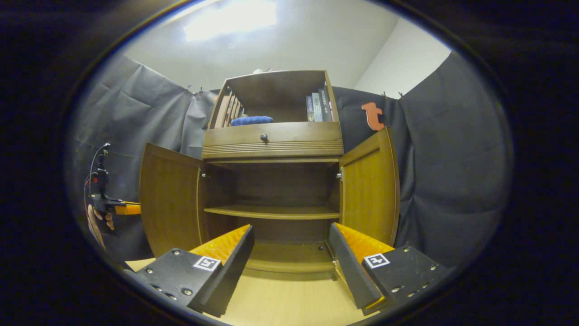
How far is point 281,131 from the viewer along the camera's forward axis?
516 millimetres

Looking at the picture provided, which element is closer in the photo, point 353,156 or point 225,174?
point 353,156

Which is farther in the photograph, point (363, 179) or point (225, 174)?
point (225, 174)

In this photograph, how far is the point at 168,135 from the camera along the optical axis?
63.2 centimetres

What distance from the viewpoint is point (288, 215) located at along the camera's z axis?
1.653ft

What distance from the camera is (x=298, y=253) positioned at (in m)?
0.636

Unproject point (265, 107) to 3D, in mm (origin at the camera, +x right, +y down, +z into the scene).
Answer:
(-179, -491, 965)

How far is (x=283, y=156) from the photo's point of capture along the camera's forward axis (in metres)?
0.500

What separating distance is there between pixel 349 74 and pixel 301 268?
9.310 feet

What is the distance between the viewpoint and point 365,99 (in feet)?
3.196

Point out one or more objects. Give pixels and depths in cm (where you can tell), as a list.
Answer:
- shoe cabinet (271, 140): 50.8 cm
- inner shelf (271, 211)

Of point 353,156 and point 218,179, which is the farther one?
point 218,179

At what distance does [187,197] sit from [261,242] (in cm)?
59.0

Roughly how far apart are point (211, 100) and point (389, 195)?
1232 millimetres

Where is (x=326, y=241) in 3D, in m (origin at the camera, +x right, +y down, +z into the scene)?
(0.220, 0.511, 0.751)

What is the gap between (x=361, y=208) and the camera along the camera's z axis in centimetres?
31.7

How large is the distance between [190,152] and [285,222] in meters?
0.775

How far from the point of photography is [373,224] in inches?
9.56
